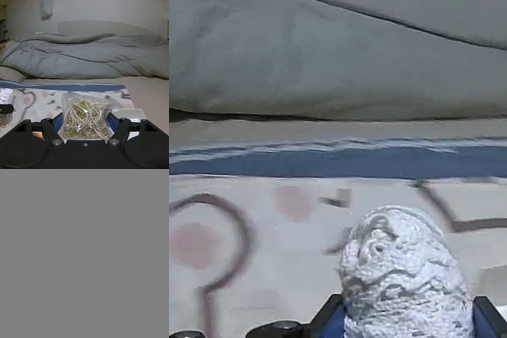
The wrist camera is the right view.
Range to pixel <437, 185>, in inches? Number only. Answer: 17.7
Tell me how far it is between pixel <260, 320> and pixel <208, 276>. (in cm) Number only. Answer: 6.3
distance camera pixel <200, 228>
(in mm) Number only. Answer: 404
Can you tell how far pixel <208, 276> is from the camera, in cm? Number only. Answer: 37.2
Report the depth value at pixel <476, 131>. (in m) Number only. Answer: 0.592
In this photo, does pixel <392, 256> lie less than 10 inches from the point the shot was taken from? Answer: yes
